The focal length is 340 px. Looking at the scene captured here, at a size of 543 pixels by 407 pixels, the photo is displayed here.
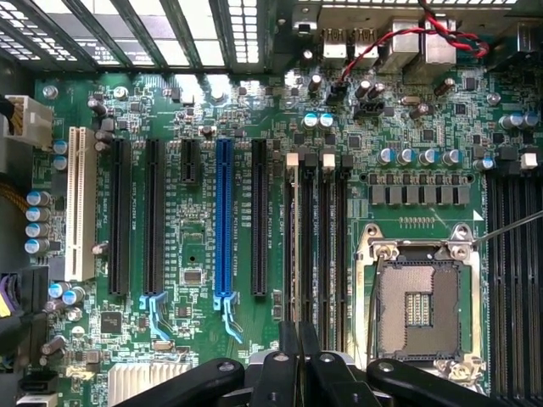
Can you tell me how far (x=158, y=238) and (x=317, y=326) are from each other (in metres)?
0.107

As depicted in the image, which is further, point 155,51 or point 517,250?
point 517,250

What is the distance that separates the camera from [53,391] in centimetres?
19.1

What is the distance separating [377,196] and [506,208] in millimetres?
82

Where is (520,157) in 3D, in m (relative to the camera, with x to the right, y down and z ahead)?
(0.152, -0.031, 0.202)

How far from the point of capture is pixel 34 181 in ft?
0.645

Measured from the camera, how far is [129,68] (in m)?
0.198

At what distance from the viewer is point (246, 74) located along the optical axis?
0.204 m

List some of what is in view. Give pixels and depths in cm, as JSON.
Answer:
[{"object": "bare processor socket", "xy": [419, 296], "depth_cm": 20.0}]

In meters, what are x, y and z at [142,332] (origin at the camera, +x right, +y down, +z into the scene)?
(-0.076, 0.074, 0.196)

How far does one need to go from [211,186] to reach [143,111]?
0.203 ft

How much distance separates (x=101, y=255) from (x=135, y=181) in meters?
0.048

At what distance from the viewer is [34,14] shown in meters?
0.147

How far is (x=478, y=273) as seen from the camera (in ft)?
0.662

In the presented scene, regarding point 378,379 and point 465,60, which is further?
point 465,60

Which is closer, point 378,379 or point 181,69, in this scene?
point 378,379

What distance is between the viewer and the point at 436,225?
0.203 meters

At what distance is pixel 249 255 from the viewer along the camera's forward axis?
19.9cm
